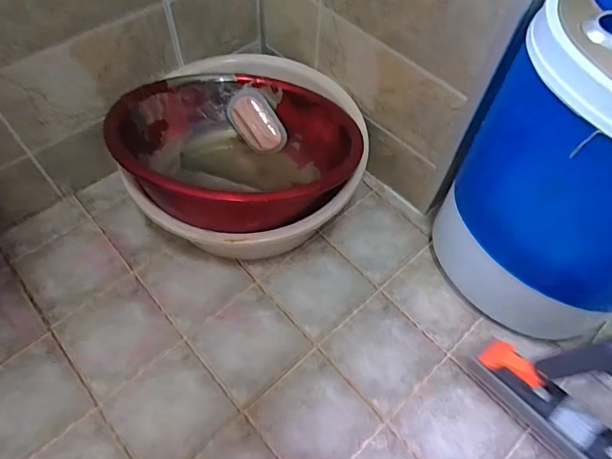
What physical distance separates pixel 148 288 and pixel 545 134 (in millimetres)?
633

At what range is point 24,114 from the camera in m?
0.65

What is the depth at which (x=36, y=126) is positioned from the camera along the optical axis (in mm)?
685

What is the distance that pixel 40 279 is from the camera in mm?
724

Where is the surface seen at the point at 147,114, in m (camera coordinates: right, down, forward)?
(-0.246, -0.177, 0.666)

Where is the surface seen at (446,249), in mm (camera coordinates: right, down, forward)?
(247, 36, 758)

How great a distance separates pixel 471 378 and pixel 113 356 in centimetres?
55.7

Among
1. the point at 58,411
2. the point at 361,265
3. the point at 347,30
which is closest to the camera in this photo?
the point at 58,411

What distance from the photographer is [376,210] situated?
2.725ft

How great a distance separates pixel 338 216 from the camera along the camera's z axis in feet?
2.69

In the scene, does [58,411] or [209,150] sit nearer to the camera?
[58,411]

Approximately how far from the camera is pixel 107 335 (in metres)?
0.69

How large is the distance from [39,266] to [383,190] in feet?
2.08

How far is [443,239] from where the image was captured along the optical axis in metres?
0.76

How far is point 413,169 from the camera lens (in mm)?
779

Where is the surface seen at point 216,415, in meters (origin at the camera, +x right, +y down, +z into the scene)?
(-0.131, 0.272, 0.635)

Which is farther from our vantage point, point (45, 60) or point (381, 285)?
point (381, 285)

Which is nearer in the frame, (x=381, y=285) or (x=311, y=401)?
(x=311, y=401)

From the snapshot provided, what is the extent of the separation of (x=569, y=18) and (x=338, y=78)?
1.374 ft

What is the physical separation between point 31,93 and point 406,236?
64.9 centimetres

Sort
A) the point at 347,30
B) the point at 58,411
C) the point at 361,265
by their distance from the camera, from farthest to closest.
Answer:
the point at 361,265 → the point at 347,30 → the point at 58,411

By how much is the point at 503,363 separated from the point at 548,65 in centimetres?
40.2

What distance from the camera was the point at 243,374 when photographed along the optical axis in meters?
0.67
